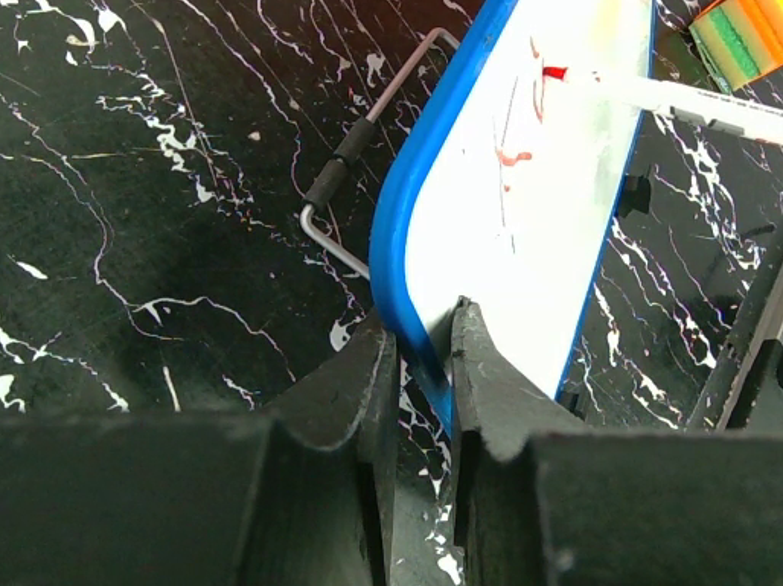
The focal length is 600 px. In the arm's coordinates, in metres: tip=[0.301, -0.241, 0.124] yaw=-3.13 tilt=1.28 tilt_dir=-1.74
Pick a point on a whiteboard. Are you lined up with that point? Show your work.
Whiteboard: at (503, 184)
Where the gripper would land, going straight down: (421, 316)
Offset right in the image ≈ 0.016 m
Offset up in the image ≈ 0.035 m
Image right, in the arm's axes = (cos(yaw), sin(yaw)) = (cos(-3.13), sin(-3.13)) = (-1.000, -0.012)
Image up, in the arm's axes = (-sin(yaw), cos(yaw)) = (0.012, -1.000)
Move = offset right · image right + offset up · image up = 0.016 · (-1.000, -0.012) + 0.035 · (0.012, -1.000) = (-0.016, -0.035) m
Goal = tip + move = (0.301, -0.241) + (-0.016, -0.035) = (0.285, -0.276) m
Distance to move = √((-0.016)² + (-0.035)²) = 0.038 m
Lined up (within 0.02 m)? 0.038 ≥ 0.02, so no
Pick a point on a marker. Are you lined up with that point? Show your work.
Marker: at (675, 101)
Where the gripper would land, going straight down: (421, 316)
Offset right in the image ≈ 0.065 m
Offset up in the image ≈ 0.066 m
Image right, in the arm's axes = (cos(yaw), sin(yaw)) = (cos(-3.13), sin(-3.13)) = (-1.000, -0.012)
Image up, in the arm's axes = (-sin(yaw), cos(yaw)) = (0.012, -1.000)
Move = offset right · image right + offset up · image up = 0.065 · (-1.000, -0.012) + 0.066 · (0.012, -1.000) = (-0.064, -0.067) m
Goal = tip + move = (0.301, -0.241) + (-0.064, -0.067) = (0.237, -0.308) m
Distance to move = √((-0.064)² + (-0.067)²) = 0.093 m
Lined up (within 0.02 m)? 0.093 ≥ 0.02, so no
